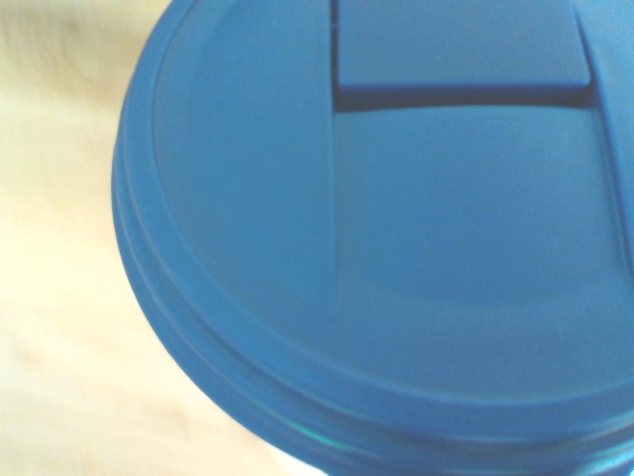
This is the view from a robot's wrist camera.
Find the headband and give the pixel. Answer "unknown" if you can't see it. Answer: unknown
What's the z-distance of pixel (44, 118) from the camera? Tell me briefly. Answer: Relative to the camera, pixel (44, 118) sits at a depth of 13.6 inches.
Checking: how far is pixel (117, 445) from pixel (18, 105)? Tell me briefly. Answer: Measured point to point, pixel (117, 445) and pixel (18, 105) are 7.8 inches apart.
